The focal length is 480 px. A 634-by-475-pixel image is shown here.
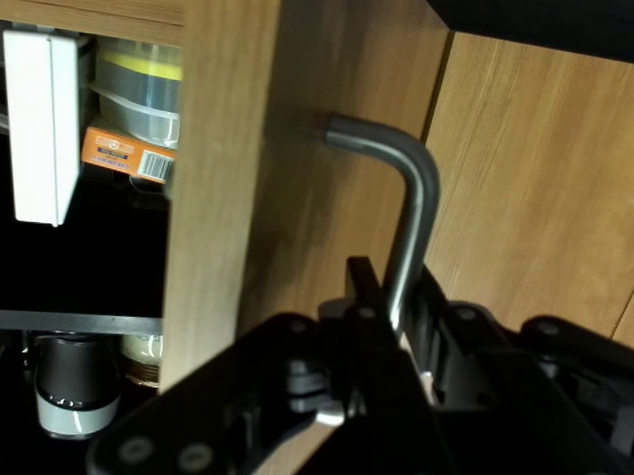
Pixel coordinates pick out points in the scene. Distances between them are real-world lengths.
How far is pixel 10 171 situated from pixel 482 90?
51.4 centimetres

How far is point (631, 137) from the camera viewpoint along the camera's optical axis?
0.570 m

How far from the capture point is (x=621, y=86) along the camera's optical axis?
1.784 feet

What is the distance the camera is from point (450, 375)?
125 millimetres

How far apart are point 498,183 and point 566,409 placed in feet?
1.666

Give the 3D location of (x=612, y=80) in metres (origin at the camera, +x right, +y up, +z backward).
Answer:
(0.321, 0.171, -0.538)

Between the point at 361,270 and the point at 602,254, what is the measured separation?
589mm

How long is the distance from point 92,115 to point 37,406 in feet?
1.243

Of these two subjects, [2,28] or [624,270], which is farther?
[624,270]

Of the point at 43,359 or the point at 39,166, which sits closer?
the point at 39,166

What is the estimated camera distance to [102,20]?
41.3 centimetres

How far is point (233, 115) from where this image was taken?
100mm

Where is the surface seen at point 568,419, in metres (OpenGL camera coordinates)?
(0.043, -0.031, -0.083)

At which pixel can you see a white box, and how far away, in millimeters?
(39, 125), 478 millimeters

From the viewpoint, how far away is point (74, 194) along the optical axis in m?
0.652

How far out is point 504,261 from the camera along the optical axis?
605mm

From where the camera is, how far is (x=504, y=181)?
560mm

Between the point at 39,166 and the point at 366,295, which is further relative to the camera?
the point at 39,166
